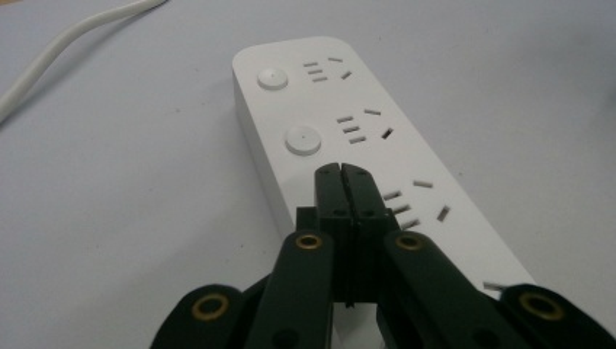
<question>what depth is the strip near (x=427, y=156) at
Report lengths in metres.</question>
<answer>0.127</answer>
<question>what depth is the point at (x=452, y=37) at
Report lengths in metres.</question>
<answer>0.243</answer>
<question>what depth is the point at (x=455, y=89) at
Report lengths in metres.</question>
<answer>0.203</answer>
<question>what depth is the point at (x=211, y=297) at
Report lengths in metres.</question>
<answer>0.060</answer>
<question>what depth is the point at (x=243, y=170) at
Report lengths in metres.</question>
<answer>0.154</answer>
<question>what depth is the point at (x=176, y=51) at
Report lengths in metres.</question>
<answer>0.207</answer>
